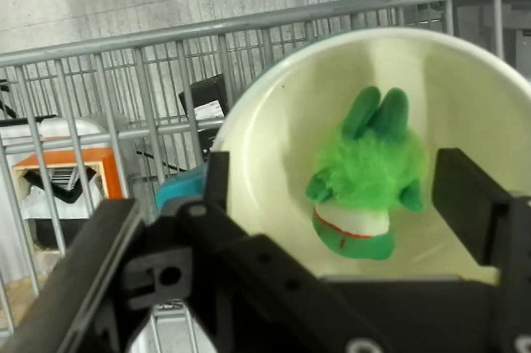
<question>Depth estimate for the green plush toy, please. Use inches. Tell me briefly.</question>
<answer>It's about 7.4 in away.</answer>
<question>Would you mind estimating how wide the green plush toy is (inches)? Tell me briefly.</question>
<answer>About 1.8 in.</answer>
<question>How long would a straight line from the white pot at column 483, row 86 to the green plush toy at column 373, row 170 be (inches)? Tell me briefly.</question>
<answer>About 2.0 in, straight-line.</answer>
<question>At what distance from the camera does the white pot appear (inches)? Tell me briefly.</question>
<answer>Roughly 6.9 in from the viewpoint.</answer>
